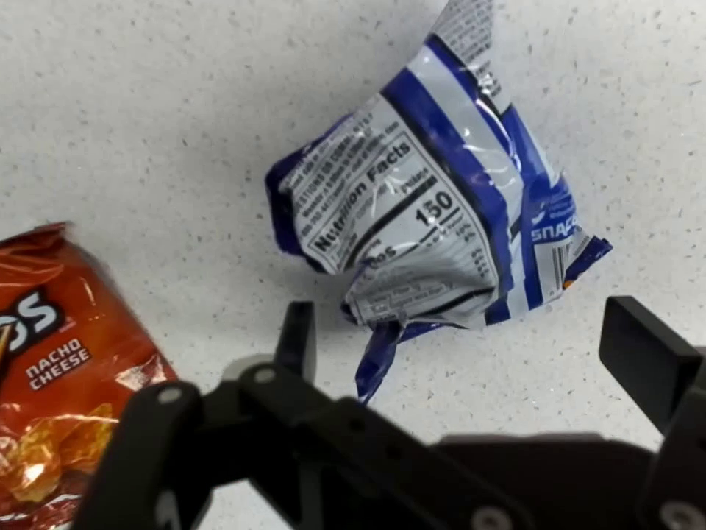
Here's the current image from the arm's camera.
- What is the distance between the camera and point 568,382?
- Depth: 26.9 centimeters.
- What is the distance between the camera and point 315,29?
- Depth: 20.1 centimeters.
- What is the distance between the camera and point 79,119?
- Depth: 22.0 centimeters.
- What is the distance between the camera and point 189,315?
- Depth: 26.0 centimeters.
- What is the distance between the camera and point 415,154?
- Depth: 15.3 centimeters.
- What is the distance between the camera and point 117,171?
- Depth: 22.9 centimeters.
